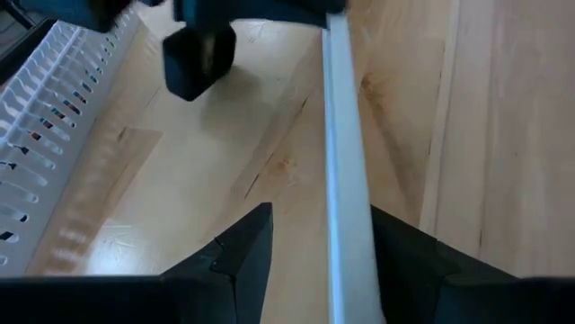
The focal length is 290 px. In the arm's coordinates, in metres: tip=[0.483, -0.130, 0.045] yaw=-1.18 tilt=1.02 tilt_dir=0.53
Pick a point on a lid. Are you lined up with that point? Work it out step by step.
Lid: pixel (346, 181)
Spot straight below the gripper: (330, 253)
Error right in the image ≈ 0.012 m
Error up in the image ≈ 0.001 m
Image right, in the arm's axes = (cos(yaw), sin(yaw)) = (cos(-1.18), sin(-1.18)) = (0.381, -0.925)
Image up, in the arm's axes = (-sin(yaw), cos(yaw)) = (0.925, 0.381)
Move = error right × image right + error up × image up = 0.012 × (0.381, -0.925) + 0.001 × (0.925, 0.381) = (0.005, -0.011) m
Goal = tip + move = (0.483, -0.130) + (0.005, -0.011) = (0.488, -0.141) m
Length of the move = √(0.005² + (-0.011)²) = 0.012 m
Lined up (within 0.02 m)? 0.012 < 0.02, so yes
